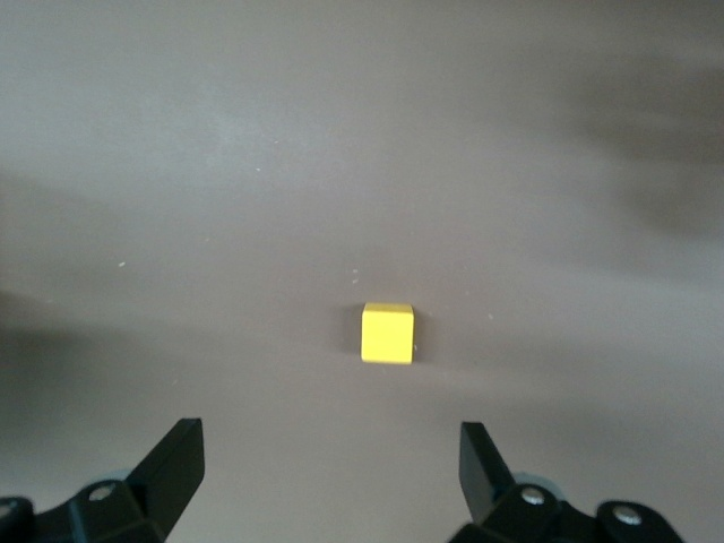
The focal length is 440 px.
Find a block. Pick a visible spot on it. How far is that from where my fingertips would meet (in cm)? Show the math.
Where the fingertips would meet: at (336, 432), depth ≈ 16.4 cm
Block: at (388, 322), depth ≈ 42.4 cm
Forward = object depth − fingertip depth = 42.4 − 16.4 = 26.0 cm
Right of the fingertips ≈ 3.4 cm
Down from the fingertips ≈ -1.2 cm
Total distance = √(forward² + right² + down²) = √(26.0² + 3.4² + (-1.2)²) = 26.2 cm
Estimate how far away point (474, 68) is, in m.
0.437
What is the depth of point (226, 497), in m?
0.510
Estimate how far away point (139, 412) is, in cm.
51.0
